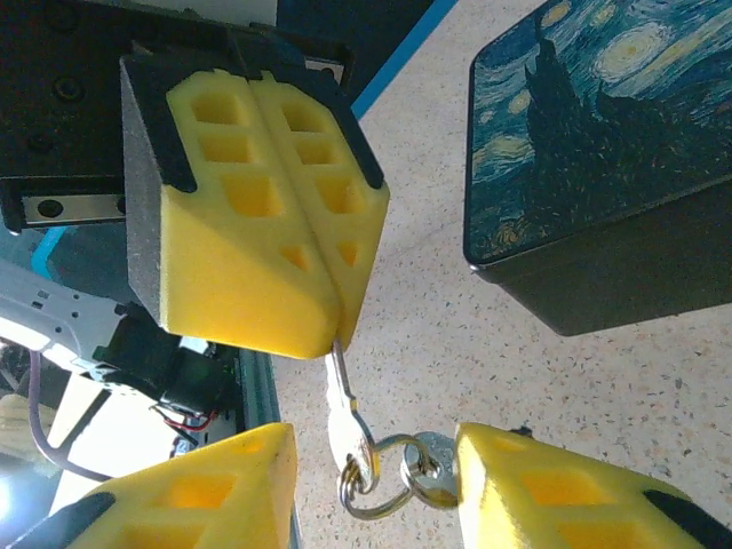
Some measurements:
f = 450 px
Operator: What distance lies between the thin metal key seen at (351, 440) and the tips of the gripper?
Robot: 0.5 centimeters
